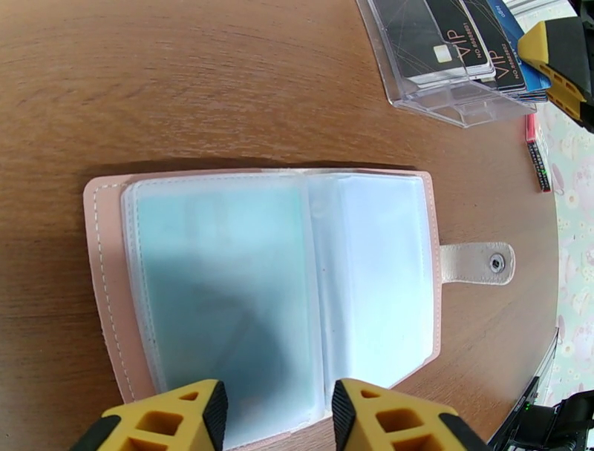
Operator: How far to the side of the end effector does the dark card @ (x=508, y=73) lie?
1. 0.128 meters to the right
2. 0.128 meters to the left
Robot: 1.
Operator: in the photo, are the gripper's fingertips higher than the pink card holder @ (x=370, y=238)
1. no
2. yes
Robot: 1.
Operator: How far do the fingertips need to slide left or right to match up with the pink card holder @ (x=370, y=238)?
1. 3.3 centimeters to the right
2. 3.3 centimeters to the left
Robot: 1.
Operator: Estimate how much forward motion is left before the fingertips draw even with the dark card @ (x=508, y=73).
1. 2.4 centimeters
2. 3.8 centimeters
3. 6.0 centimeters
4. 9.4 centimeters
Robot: 4.
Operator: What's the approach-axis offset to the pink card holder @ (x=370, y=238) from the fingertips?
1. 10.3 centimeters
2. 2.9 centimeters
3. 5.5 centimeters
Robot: 3.
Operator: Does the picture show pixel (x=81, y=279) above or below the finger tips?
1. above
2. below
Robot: 1.
